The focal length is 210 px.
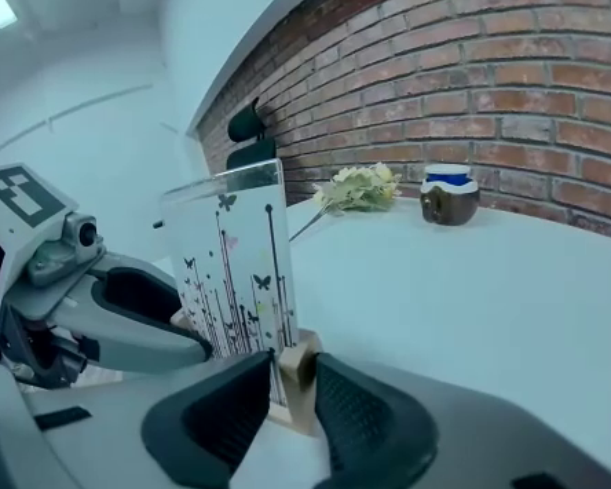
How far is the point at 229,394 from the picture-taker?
0.215 ft

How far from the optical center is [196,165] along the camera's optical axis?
84.07 inches

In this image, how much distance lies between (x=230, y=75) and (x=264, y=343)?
4.586 feet

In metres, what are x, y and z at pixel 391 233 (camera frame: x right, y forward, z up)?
(0.137, 0.320, 0.018)

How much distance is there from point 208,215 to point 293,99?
2.969 feet

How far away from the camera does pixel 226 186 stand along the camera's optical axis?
0.10m

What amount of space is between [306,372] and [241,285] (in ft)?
0.19

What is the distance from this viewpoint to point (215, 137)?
166.3 centimetres

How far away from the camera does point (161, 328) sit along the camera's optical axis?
9.4 cm

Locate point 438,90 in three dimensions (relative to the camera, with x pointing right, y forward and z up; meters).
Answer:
(0.321, 0.395, 0.374)

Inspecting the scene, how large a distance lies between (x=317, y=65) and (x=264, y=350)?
0.87m

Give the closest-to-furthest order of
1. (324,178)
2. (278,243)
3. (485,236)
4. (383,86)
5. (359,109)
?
(278,243) < (485,236) < (383,86) < (359,109) < (324,178)

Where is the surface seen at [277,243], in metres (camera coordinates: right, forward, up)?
(-0.013, 0.094, 0.001)

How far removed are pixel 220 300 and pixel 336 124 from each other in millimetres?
750

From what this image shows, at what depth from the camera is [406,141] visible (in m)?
0.52

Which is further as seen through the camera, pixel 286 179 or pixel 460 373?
pixel 286 179

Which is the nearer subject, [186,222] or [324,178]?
[186,222]

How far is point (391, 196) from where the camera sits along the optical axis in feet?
1.36

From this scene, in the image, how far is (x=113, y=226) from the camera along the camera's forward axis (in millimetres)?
1727

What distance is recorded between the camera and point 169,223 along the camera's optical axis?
111 mm

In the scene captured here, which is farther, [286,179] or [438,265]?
[286,179]

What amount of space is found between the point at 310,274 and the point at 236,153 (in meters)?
1.09

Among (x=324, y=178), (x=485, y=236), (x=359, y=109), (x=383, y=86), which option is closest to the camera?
(x=485, y=236)
